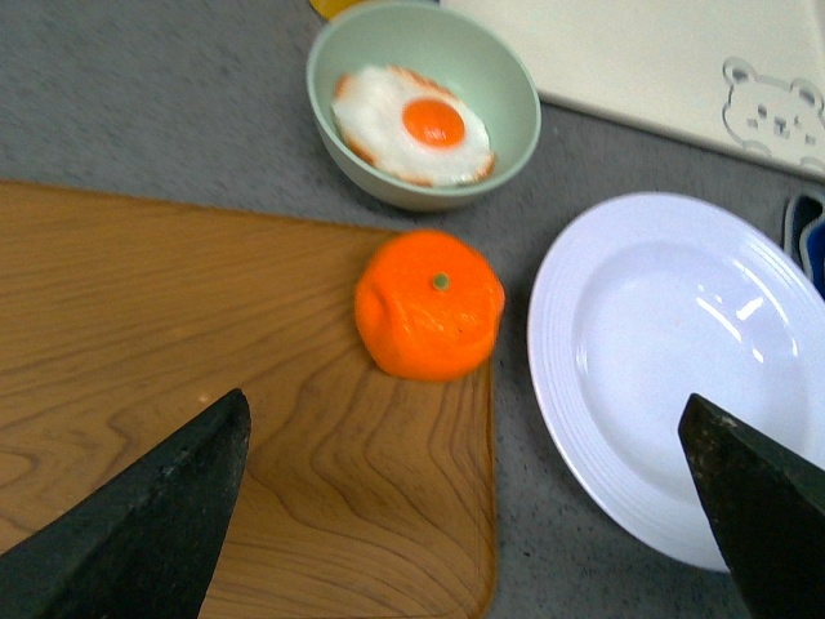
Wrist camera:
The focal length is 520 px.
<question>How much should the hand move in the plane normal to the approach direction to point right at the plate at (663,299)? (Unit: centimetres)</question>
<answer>It's 15.6 centimetres right and 9.2 centimetres down in the gripper's frame.</answer>
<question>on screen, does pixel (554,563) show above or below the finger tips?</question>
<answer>Pixel (554,563) appears below the finger tips in the shot.</answer>
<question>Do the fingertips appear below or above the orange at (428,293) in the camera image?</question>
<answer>In the camera image, the fingertips are below the orange at (428,293).</answer>
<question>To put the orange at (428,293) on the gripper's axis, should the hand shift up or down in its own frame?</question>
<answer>Go down.</answer>
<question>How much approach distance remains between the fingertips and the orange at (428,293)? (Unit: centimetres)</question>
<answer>Close to 12.4 centimetres.</answer>
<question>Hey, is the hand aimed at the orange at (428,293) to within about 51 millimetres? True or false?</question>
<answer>True</answer>
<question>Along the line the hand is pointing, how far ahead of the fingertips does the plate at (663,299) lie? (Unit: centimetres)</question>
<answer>I'd say 21.9 centimetres.</answer>
